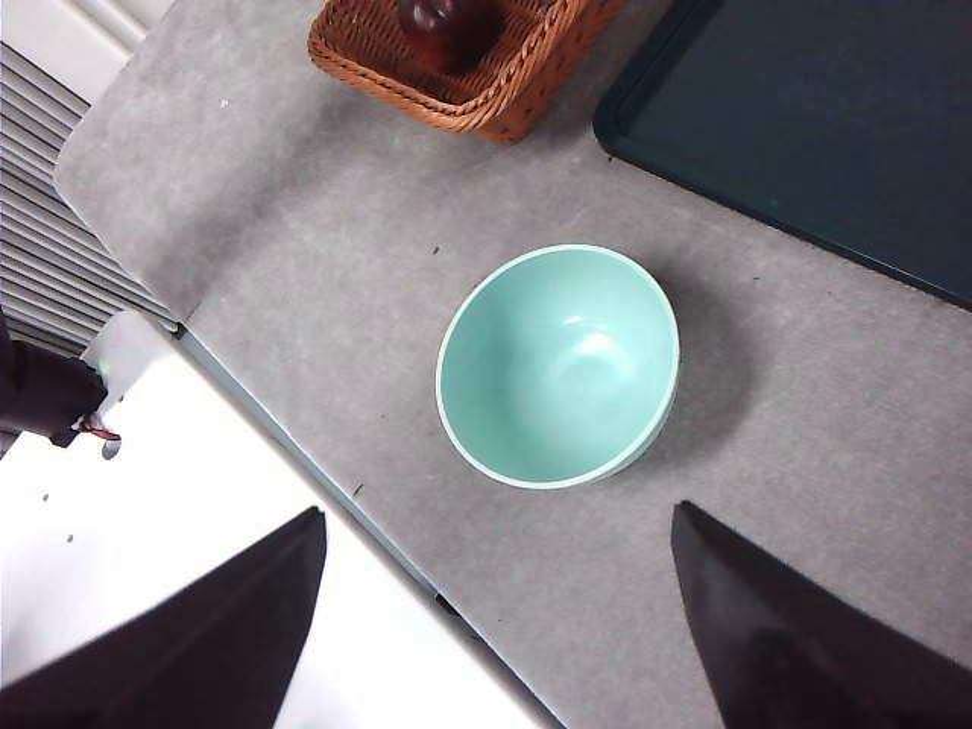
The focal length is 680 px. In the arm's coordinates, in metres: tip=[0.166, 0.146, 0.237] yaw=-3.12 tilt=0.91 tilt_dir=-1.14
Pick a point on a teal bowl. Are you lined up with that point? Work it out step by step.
Teal bowl: at (559, 365)
Where the gripper would land if lowered vertically: (721, 625)
Error right in the picture ~ -0.065 m
Error up in the picture ~ 0.132 m
Picture right, in the arm's axes = (cos(yaw), sin(yaw)) = (cos(-3.12), sin(-3.12)) = (-1.000, -0.022)
Picture up, in the arm's axes = (-sin(yaw), cos(yaw)) = (0.022, -1.000)
Move = error right * picture right + error up * picture up = -0.065 * (-1.000, -0.022) + 0.132 * (0.022, -1.000) = (0.068, -0.131) m
New position = tip + move = (0.166, 0.146) + (0.068, -0.131) = (0.234, 0.015) m
Distance to move = sqrt(0.068**2 + (-0.131)**2) = 0.148 m
Lined up (within 0.02 m)? 0.148 >= 0.02, so no
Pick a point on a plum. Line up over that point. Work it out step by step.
Plum: at (442, 23)
Where the gripper would land if lowered vertically: (721, 625)
Error right in the picture ~ -0.115 m
Error up in the picture ~ 0.358 m
Picture right, in the arm's axes = (cos(yaw), sin(yaw)) = (cos(-3.12), sin(-3.12)) = (-1.000, -0.022)
Picture up, in the arm's axes = (-sin(yaw), cos(yaw)) = (0.022, -1.000)
Move = error right * picture right + error up * picture up = -0.115 * (-1.000, -0.022) + 0.358 * (0.022, -1.000) = (0.123, -0.355) m
New position = tip + move = (0.166, 0.146) + (0.123, -0.355) = (0.289, -0.209) m
Distance to move = sqrt(0.123**2 + (-0.355)**2) = 0.376 m
Lined up to begin with (within 0.02 m)? 0.376 >= 0.02, so no
